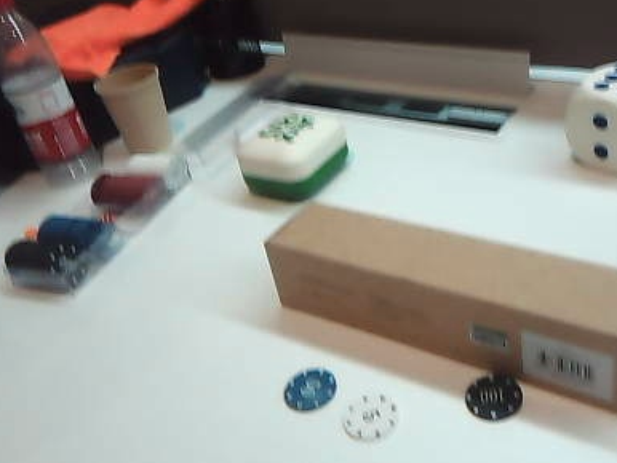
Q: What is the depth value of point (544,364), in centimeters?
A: 47.0 centimeters
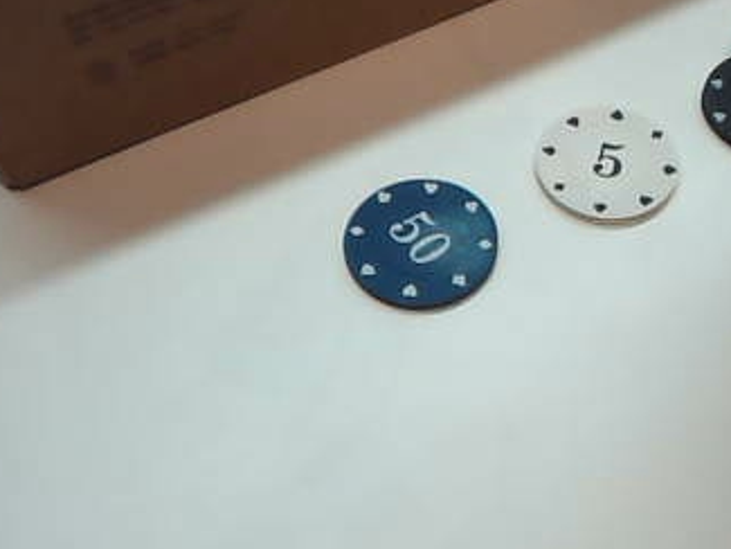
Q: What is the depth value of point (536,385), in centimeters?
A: 23.1 centimeters
